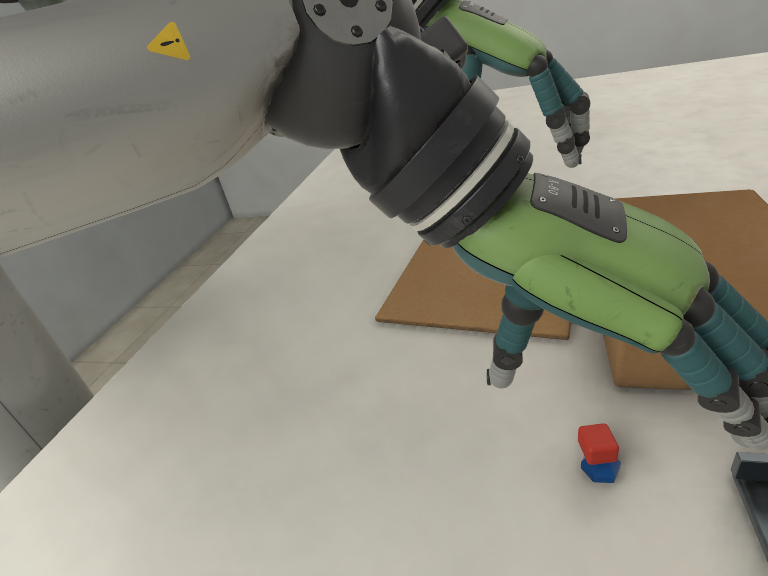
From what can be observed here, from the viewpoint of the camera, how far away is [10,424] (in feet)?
1.79

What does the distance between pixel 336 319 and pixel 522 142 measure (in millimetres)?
435

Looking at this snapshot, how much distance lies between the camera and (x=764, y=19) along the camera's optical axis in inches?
77.30

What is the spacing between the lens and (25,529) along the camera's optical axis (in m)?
0.41

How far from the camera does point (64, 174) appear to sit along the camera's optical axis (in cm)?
13.6

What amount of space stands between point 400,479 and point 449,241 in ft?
0.85

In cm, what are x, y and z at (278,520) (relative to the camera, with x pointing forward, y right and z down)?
(37.1, -8.4, 18.4)

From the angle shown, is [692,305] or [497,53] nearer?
[692,305]

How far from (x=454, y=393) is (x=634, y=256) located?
0.966ft

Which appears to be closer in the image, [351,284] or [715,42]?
[351,284]

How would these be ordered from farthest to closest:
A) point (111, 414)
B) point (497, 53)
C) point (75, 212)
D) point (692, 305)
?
point (111, 414), point (497, 53), point (692, 305), point (75, 212)

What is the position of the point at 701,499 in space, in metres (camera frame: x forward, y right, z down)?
(0.327, 0.221, 0.148)

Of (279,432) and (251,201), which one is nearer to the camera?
(279,432)

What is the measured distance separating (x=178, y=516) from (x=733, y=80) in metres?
1.43

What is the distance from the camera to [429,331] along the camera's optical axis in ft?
1.76

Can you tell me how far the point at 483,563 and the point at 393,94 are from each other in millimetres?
305

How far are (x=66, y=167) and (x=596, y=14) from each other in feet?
8.22

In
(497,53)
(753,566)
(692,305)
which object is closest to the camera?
(692,305)

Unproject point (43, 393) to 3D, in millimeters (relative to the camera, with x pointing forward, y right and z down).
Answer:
(568, -413, 128)

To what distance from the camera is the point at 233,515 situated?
15.06 inches

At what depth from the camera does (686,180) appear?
2.414 ft

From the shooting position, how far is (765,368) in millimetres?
189

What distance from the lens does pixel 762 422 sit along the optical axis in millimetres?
194
